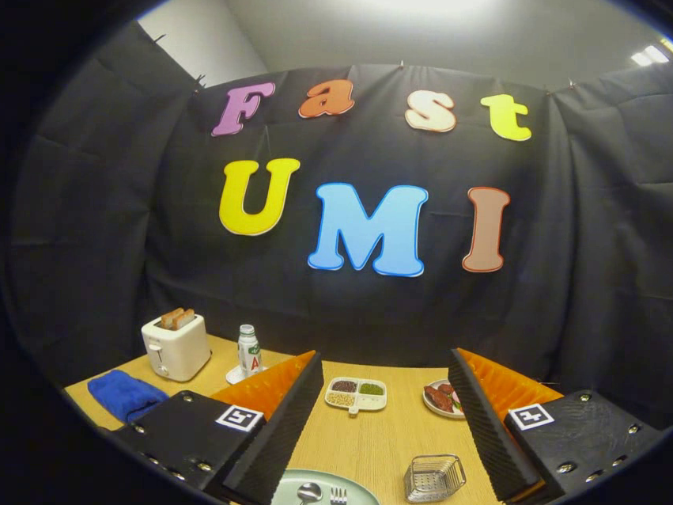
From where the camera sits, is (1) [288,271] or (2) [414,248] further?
(1) [288,271]

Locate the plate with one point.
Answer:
(361,495)

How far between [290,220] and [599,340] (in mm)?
1020

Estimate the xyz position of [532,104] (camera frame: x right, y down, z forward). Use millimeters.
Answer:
(637, -610, 558)

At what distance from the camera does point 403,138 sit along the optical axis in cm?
67.5

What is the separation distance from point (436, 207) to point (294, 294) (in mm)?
509

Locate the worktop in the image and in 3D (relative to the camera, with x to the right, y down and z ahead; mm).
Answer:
[384, 440], at (71, 448, 396)

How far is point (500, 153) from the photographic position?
614mm

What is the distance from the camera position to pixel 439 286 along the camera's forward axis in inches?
27.03

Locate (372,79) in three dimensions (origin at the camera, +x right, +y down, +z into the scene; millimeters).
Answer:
(82, -659, 676)

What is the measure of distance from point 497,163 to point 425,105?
0.307 metres

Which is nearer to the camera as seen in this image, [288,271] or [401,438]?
[401,438]

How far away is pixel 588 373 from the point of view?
39.7cm

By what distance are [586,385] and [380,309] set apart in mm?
729

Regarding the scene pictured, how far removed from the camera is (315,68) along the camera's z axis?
712 millimetres

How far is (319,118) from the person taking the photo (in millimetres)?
723

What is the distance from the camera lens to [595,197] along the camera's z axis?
45.7cm

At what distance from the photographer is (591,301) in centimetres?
46.0
